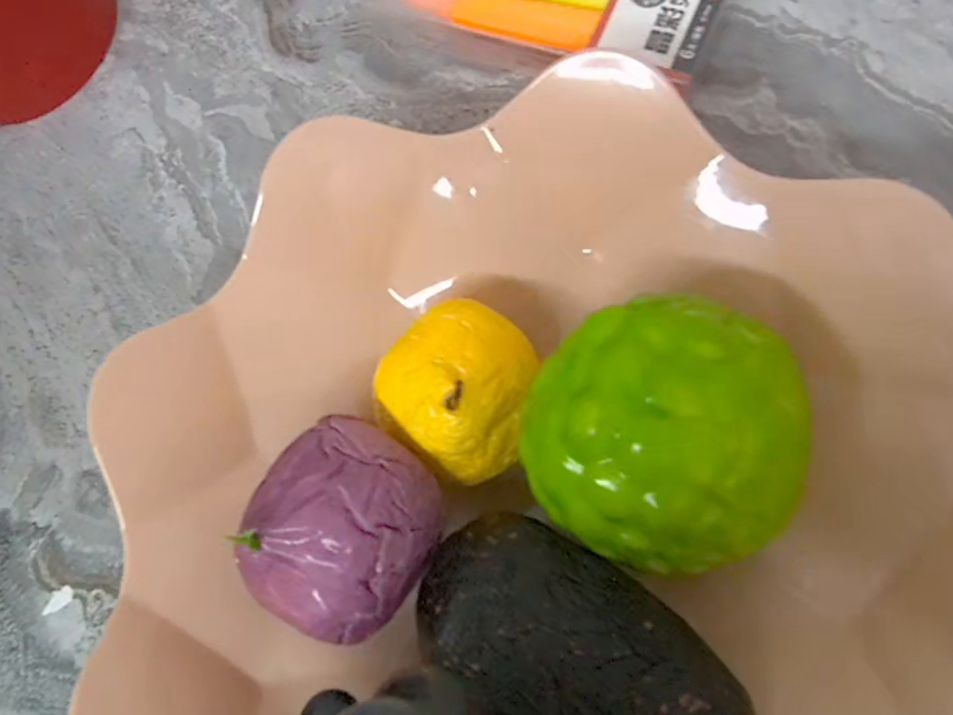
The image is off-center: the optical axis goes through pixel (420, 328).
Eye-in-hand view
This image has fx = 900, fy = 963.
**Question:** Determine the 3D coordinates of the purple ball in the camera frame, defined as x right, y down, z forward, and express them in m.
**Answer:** (-0.008, 0.051, 0.235)

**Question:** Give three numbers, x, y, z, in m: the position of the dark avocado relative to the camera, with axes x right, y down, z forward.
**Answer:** (0.051, 0.076, 0.219)

